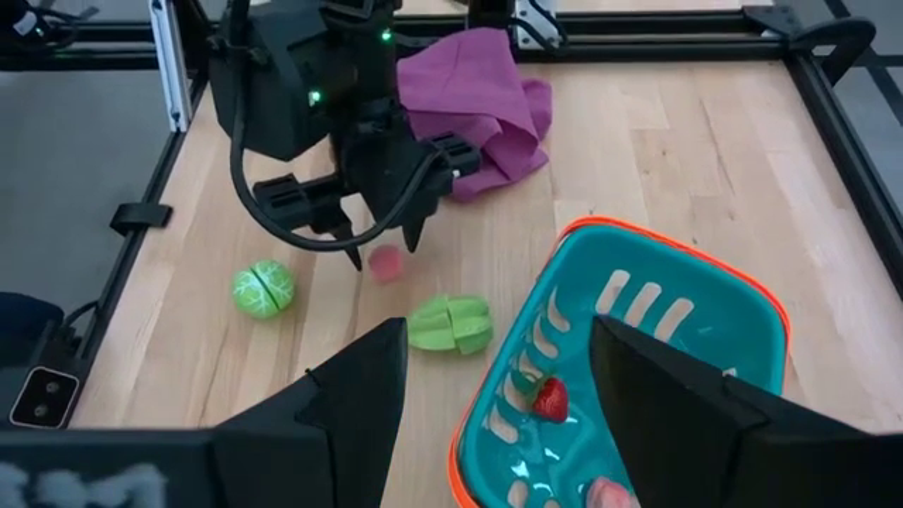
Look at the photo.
lateral correction for the teal slotted plastic basket at [697, 315] (mm) = 183 to the right
the small red strawberry at [550, 401] distance (gripper tips) (mm) = 267
fingertip approach distance the teal slotted plastic basket at [697, 315] (mm) = 226
